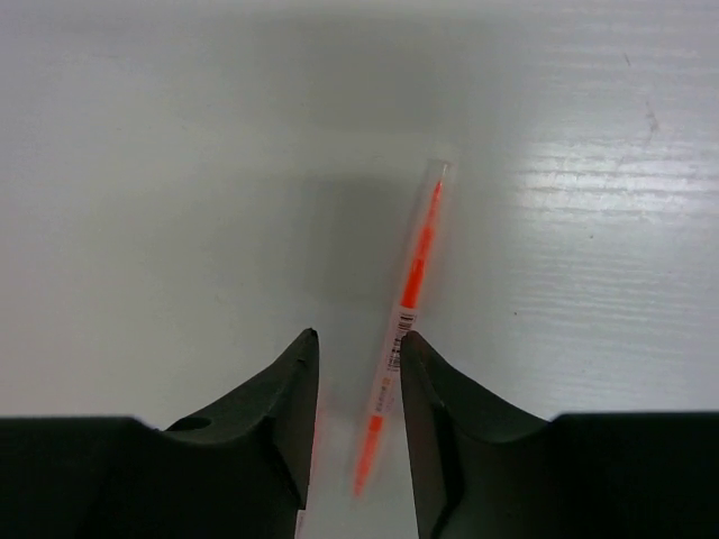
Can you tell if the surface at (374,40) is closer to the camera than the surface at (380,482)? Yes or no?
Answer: yes
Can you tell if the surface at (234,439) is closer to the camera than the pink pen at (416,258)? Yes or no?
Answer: yes
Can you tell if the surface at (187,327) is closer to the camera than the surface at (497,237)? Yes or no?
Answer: no
